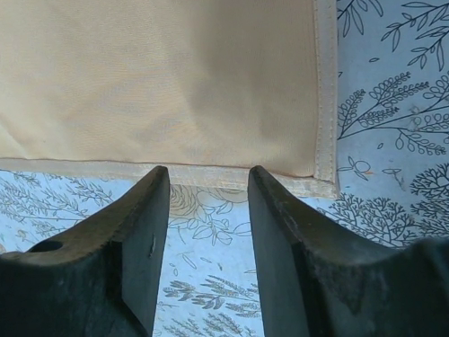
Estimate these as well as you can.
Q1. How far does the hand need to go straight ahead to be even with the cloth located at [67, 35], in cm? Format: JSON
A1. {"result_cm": 7.0}

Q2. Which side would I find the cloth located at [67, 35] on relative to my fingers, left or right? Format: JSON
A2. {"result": "left"}

